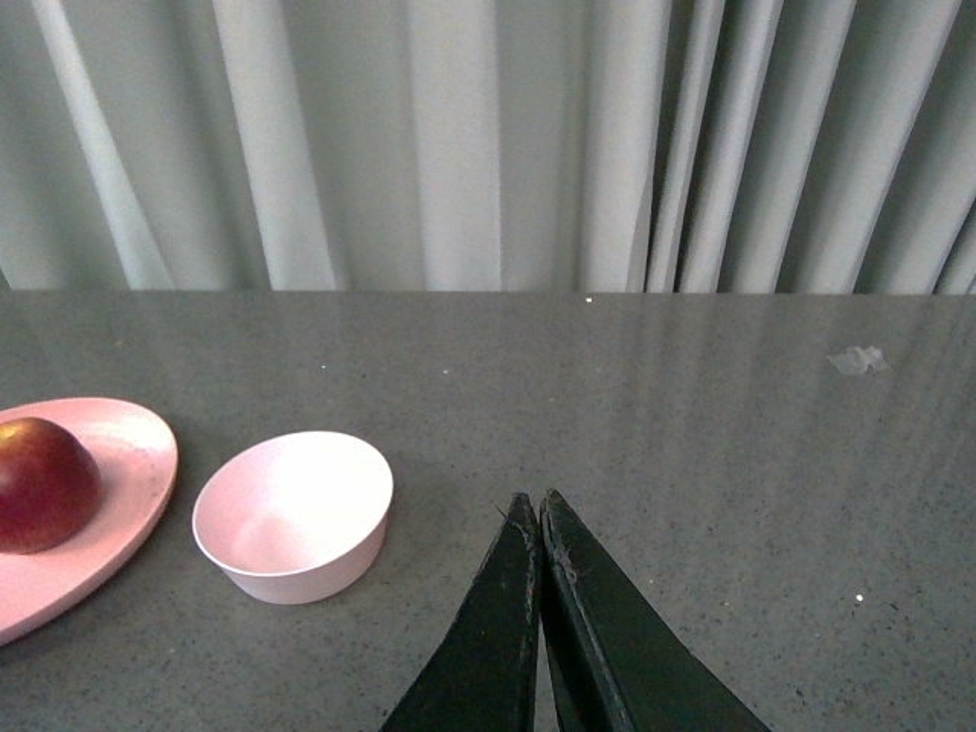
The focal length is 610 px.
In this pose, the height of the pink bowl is 4.1 cm.
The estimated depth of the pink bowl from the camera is 41.2 cm.
